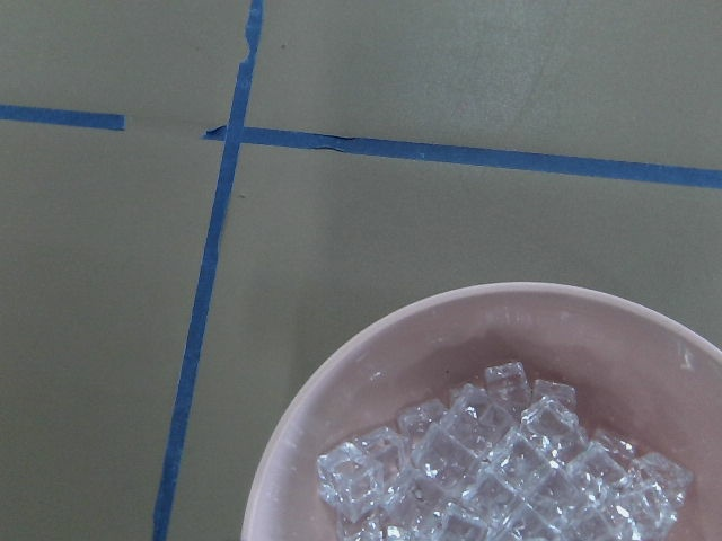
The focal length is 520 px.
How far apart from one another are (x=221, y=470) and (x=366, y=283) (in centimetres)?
13.2

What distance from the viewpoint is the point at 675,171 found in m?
0.284

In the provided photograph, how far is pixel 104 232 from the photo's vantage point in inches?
12.50

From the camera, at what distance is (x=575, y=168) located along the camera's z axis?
29.0 centimetres

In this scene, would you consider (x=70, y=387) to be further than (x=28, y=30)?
No

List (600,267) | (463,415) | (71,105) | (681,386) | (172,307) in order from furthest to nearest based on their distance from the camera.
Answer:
(71,105), (172,307), (600,267), (463,415), (681,386)

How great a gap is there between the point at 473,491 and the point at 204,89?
0.271 metres

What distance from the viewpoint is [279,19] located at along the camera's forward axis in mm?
323

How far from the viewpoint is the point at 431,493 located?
233mm

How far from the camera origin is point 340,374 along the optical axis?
199 mm

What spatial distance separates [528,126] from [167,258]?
0.733 feet

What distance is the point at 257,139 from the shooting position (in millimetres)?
314

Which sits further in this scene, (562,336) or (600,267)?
(600,267)

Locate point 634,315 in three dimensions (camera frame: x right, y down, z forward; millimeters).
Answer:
(96, 16, 184)

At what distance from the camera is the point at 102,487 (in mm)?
298

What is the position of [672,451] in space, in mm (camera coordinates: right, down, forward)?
(136, 80, 228)

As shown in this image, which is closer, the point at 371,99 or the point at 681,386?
the point at 681,386

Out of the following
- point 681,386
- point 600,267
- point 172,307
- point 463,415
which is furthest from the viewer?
point 172,307

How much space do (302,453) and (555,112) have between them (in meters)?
0.227

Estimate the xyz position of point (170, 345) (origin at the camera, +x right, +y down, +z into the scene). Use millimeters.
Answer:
(-111, 45, 303)

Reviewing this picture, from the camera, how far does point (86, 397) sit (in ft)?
1.002

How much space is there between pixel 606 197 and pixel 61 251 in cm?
32.1

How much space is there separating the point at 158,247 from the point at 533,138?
227 mm
